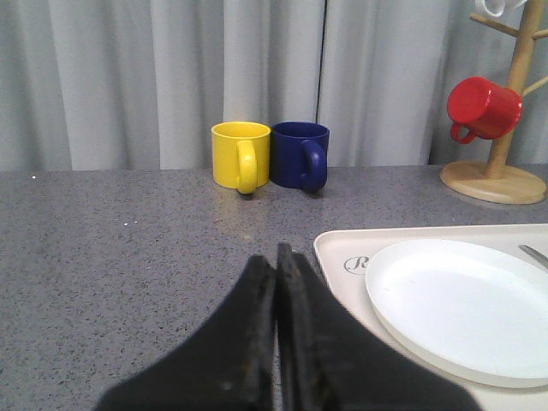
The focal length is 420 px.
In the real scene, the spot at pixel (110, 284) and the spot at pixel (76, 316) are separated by 46 mm, point to point.
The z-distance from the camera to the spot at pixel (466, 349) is 341 mm.
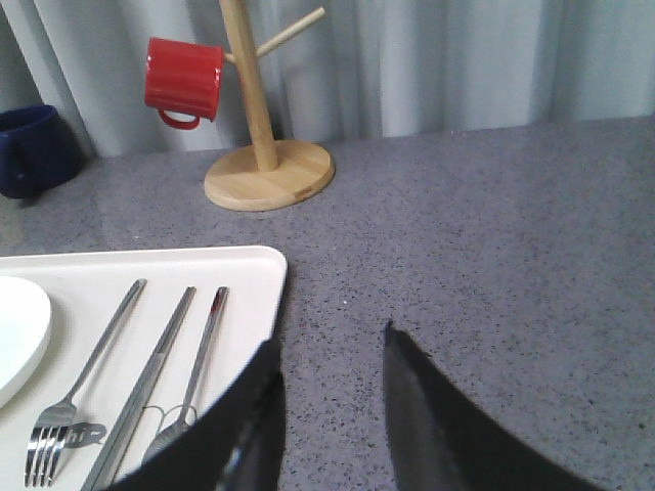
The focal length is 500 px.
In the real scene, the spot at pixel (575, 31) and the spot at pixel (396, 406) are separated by 598 mm, point to point.
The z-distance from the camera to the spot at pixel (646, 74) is 571 mm.
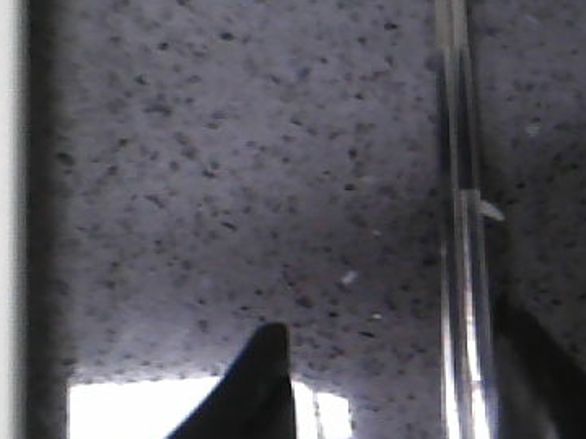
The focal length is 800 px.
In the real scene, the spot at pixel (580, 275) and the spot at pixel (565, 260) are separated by 5 mm, point to point.
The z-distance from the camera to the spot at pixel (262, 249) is 200 mm.
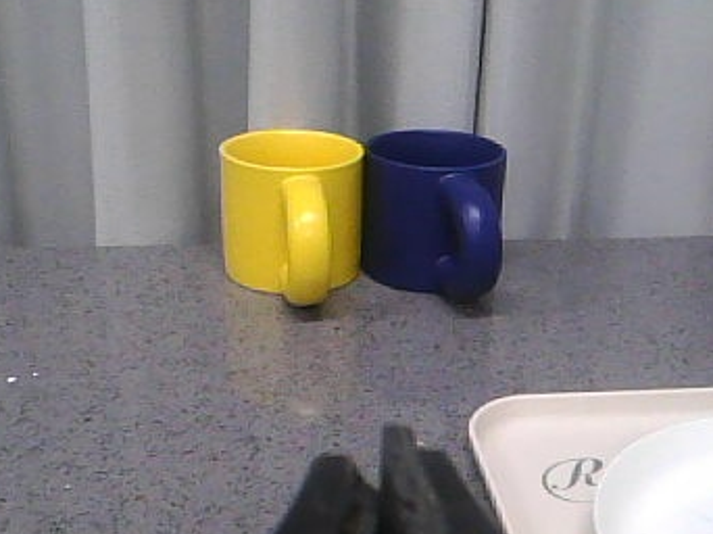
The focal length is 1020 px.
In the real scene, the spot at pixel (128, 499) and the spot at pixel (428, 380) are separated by 170 mm, point to point.
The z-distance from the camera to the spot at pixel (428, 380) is 527 mm.
